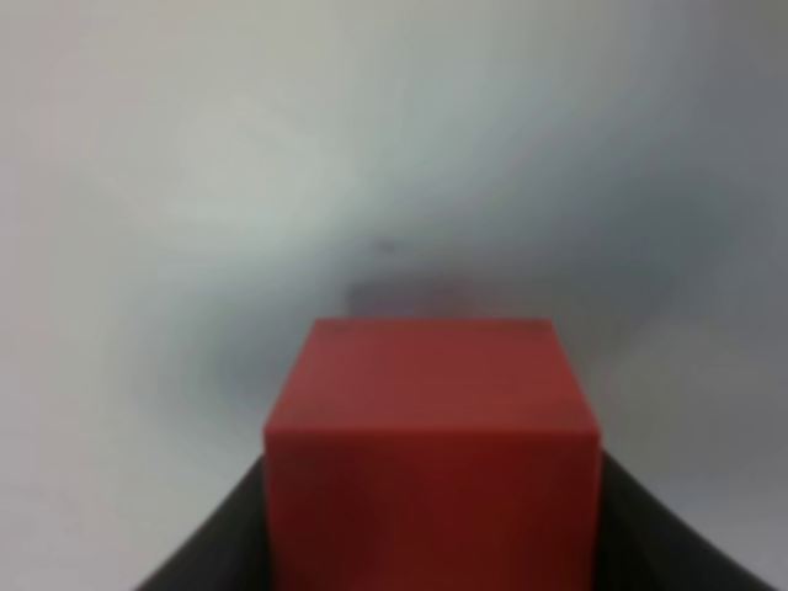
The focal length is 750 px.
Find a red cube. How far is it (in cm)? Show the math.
Pixel: (431, 456)
Edges: (265, 454), (600, 454)
Span in the image = 600 - 265 = 335 px
Physical span ~ 4.5 cm
Depth = focal length * physical span / span in the image = 750 * 4.5 / 335 = 10.1 cm
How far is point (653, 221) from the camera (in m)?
0.125
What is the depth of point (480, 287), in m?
0.130
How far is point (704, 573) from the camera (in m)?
0.089
